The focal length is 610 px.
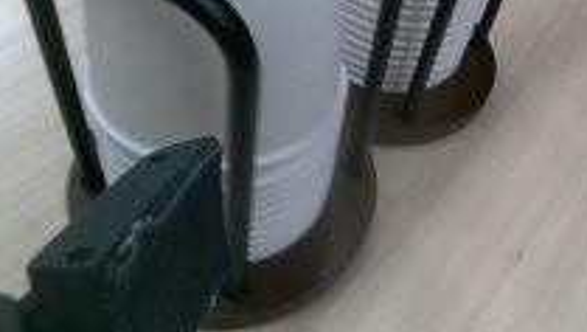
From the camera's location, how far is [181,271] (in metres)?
0.085

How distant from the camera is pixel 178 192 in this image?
0.085 meters

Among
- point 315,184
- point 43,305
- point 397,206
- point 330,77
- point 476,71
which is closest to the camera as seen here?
point 43,305

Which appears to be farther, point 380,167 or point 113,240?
point 380,167

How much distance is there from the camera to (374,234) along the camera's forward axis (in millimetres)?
227

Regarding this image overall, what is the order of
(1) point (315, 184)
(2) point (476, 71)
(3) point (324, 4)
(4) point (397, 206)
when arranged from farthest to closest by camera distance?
1. (2) point (476, 71)
2. (4) point (397, 206)
3. (1) point (315, 184)
4. (3) point (324, 4)

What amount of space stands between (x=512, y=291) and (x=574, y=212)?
51 mm

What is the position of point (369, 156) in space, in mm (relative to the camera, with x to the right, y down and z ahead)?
(30, -4, 236)

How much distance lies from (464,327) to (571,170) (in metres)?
0.096

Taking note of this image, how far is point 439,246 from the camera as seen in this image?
0.226 meters

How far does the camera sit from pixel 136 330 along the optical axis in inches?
2.89

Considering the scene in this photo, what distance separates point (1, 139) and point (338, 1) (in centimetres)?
15.0

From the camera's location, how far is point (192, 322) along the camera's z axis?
0.088 m

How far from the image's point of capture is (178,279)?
0.276 feet

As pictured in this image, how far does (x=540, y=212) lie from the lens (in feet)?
0.786

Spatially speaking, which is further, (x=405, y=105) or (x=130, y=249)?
(x=405, y=105)

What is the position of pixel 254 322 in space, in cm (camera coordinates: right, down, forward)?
(-1.1, 4.9, 19.9)

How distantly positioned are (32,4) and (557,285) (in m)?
0.193

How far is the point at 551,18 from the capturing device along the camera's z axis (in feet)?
1.056

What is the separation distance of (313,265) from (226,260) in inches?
4.25

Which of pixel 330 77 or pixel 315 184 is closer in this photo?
pixel 330 77

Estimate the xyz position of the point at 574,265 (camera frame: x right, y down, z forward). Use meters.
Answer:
(0.109, 0.039, 0.225)

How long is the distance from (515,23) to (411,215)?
0.147m
